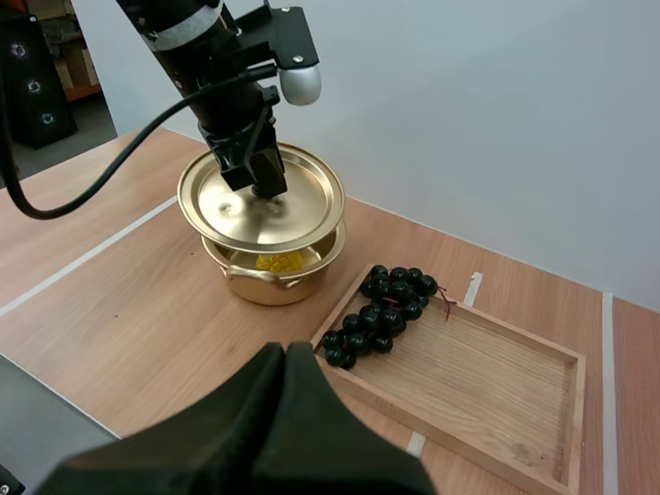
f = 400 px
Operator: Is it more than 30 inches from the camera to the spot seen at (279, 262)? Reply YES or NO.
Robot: NO
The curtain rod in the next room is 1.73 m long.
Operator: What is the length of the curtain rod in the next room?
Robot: The curtain rod is 1.73 m long.
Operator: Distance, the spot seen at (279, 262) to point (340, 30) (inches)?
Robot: 12.0 inches
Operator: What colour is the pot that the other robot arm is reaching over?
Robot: The pot is gold.
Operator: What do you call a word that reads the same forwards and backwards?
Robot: It is called a palindrome.
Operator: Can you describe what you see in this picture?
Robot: A black robot arm holds a lid over a metal pot with a yellow object inside, next to a wooden tray with a bunch of dark grapes on a wood-grain table.
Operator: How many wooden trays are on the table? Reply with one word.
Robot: One
